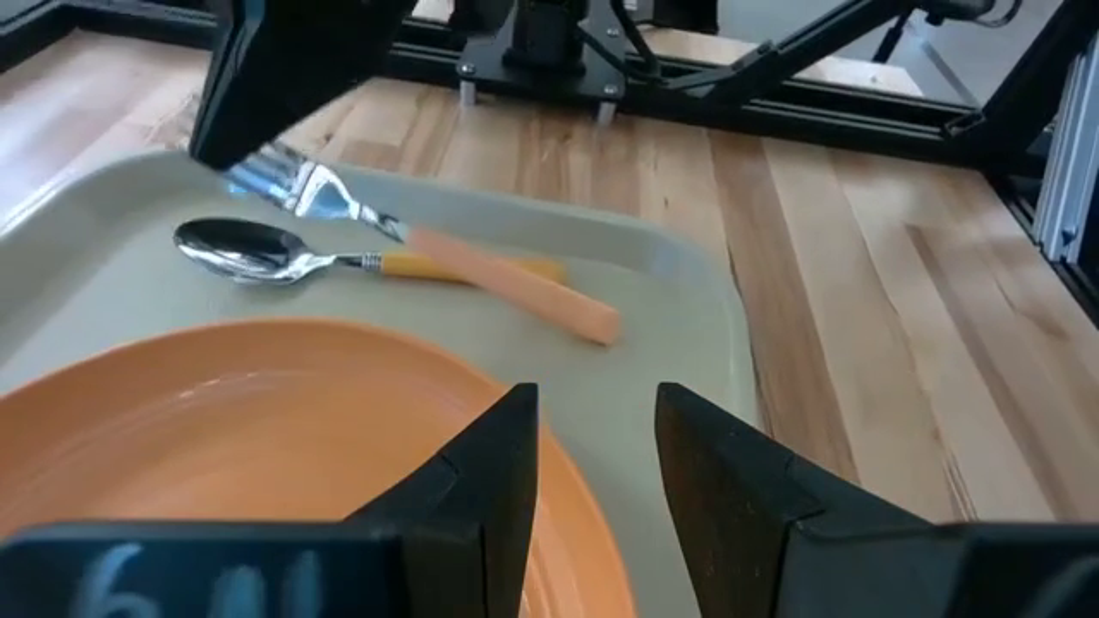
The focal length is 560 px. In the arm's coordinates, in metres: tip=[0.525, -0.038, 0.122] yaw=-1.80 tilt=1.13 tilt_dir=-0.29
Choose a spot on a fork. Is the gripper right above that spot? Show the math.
Fork: pixel (514, 287)
Where the gripper would land: (547, 602)
Gap right in the image: about -0.019 m
Gap up in the image: about 0.152 m
Image right, in the arm's axes = (cos(yaw), sin(yaw)) = (cos(-1.80), sin(-1.80)) = (-0.227, -0.974)
Image up, in the arm's axes = (-sin(yaw), cos(yaw)) = (0.974, -0.227)
Move = gap right * image right + gap up * image up = -0.019 * (-0.227, -0.974) + 0.152 * (0.974, -0.227) = (0.152, -0.016) m
Goal = tip + move = (0.525, -0.038) + (0.152, -0.016) = (0.677, -0.054) m
Length of the move = sqrt(0.152^2 + (-0.016)^2) = 0.153 m
Lined up (within 0.02 m)? 0.153 >= 0.02, so no
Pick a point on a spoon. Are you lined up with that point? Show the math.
Spoon: pixel (258, 253)
Where the gripper would land: (547, 602)
Gap right in the image: about -0.150 m
Gap up in the image: about 0.157 m
Image right, in the arm's axes = (cos(yaw), sin(yaw)) = (cos(-1.80), sin(-1.80)) = (-0.227, -0.974)
Image up, in the arm's axes = (-sin(yaw), cos(yaw)) = (0.974, -0.227)
Move = gap right * image right + gap up * image up = -0.150 * (-0.227, -0.974) + 0.157 * (0.974, -0.227) = (0.187, 0.110) m
Goal = tip + move = (0.525, -0.038) + (0.187, 0.110) = (0.712, 0.072) m
Length of the move = sqrt(0.187^2 + 0.110^2) = 0.217 m
Lined up (within 0.02 m)? 0.217 >= 0.02, so no
